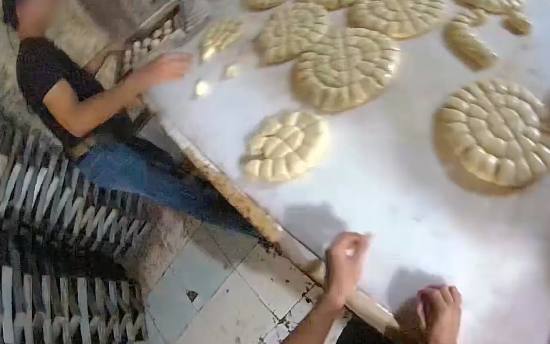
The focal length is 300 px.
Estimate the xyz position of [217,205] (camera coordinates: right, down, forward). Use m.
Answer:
(-0.366, 0.202, 1.885)

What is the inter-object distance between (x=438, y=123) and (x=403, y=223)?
22.0 centimetres

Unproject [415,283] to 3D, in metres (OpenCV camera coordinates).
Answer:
(0.240, 0.199, 0.466)

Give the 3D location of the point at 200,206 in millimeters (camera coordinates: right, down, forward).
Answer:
(-493, 213, 1927)

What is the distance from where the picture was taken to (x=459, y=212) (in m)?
0.478

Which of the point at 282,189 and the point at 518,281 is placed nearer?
the point at 518,281

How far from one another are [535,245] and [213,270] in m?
1.699

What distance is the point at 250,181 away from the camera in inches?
28.22

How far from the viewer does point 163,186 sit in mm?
2005

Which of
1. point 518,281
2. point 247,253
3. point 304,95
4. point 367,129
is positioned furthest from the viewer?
point 247,253

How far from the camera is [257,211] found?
0.677 metres

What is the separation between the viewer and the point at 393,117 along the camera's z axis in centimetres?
59.9

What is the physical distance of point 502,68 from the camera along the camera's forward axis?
55.1 centimetres

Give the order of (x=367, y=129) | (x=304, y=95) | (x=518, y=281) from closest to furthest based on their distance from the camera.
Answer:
(x=518, y=281) → (x=367, y=129) → (x=304, y=95)

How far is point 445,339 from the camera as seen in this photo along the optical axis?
373 mm

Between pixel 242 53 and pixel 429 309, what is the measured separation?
2.899ft

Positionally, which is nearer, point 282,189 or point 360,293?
point 360,293

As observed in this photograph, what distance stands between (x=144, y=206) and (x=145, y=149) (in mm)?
442

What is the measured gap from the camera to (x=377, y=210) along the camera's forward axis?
56.6 centimetres

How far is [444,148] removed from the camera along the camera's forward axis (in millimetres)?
521

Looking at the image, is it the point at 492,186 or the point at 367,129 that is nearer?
the point at 492,186

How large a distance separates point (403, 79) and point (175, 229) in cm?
182.1

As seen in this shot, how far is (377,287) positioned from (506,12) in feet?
2.712
